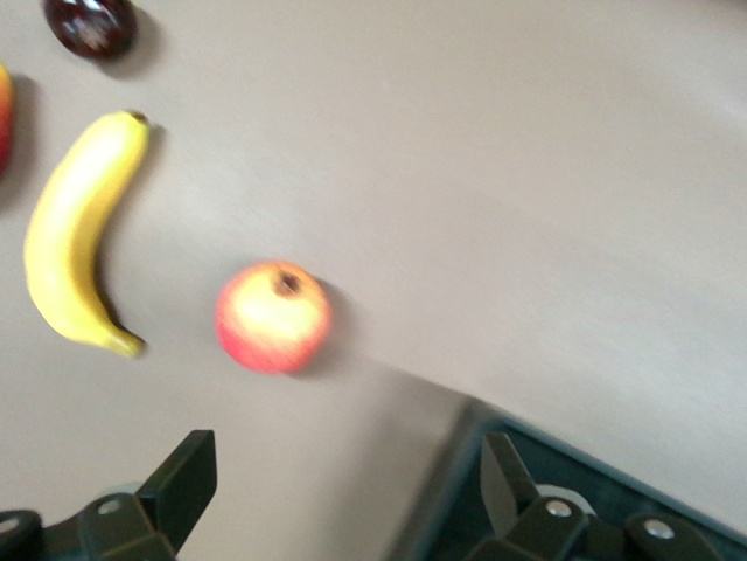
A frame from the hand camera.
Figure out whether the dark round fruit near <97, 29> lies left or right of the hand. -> Going by the photo, left.
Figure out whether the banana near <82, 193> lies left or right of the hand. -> Going by the photo, left.
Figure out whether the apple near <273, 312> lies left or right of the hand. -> Going by the photo, left.
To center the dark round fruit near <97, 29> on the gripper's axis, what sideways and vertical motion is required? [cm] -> It's 20.1 centimetres to the left and 23.9 centimetres up.
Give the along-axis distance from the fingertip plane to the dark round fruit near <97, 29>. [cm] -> 19.6 centimetres.
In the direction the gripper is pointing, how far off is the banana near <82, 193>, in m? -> Looks like 0.190 metres.
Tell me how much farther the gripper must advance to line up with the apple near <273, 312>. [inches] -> The apple near <273, 312>: 5.1 inches.
